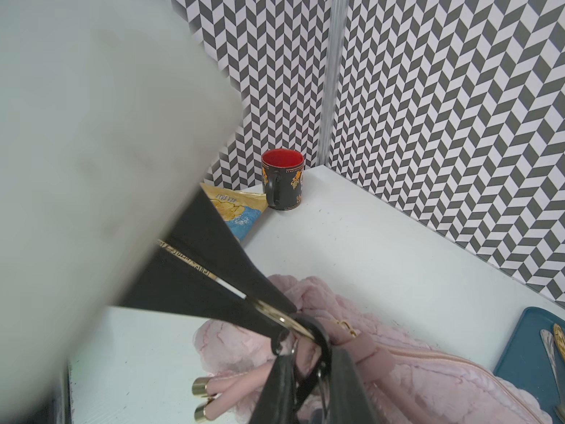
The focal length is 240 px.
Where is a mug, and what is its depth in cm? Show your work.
Location: (283, 182)
Edges: (262, 179), (301, 179)
Apparent span = 301 - 262 = 39 px
Actual span ≈ 8.9 cm
Depth = focal length · actual span / apparent span = 240 · 8.9 / 39 = 54.8 cm
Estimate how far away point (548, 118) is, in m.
0.379
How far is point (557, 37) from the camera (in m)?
0.348
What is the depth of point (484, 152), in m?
0.459
